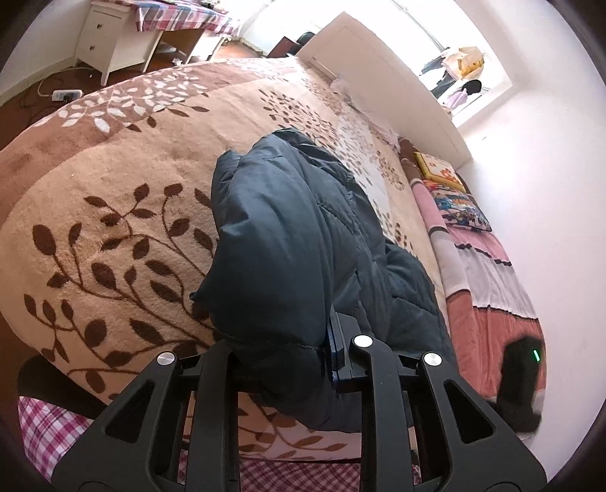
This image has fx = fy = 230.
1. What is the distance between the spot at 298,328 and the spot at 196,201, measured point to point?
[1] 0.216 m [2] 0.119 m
1
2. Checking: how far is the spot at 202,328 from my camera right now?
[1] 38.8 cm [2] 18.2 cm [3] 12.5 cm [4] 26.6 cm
2
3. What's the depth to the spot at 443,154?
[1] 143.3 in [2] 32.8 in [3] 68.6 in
3
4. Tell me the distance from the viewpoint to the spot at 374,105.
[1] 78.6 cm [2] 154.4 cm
2
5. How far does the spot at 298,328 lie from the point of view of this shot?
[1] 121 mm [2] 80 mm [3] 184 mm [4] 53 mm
2
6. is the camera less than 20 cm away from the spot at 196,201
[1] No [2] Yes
1
